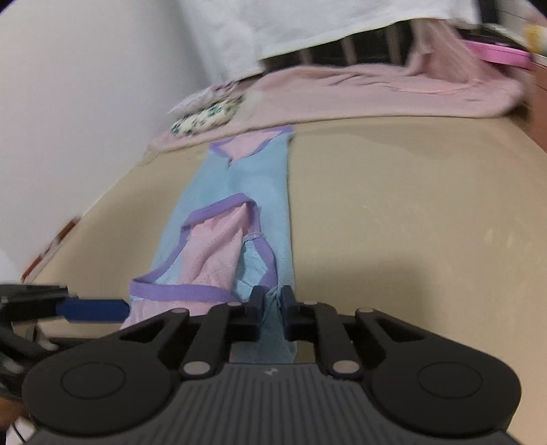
The estimated depth of the tan counter at <410, 212> from the camera is 8.2 inches.
The distance between the lens and the pink blanket at <376, 92> is 18.5 inches.
The depth of the white sheet at <307, 27> is 20.2 inches.
The 3D distance between point <90, 128> and the pink blanket at <376, 92> comes to 26.3 inches.
Point <78, 366> has a depth from the camera of 1.8 inches.
From the viewpoint of this photo, point <320, 252> is 8.2 inches away.
Measured in 3D, the distance from the tan counter at <410, 212> to the white sheet at <307, 27> is 24.0 inches.
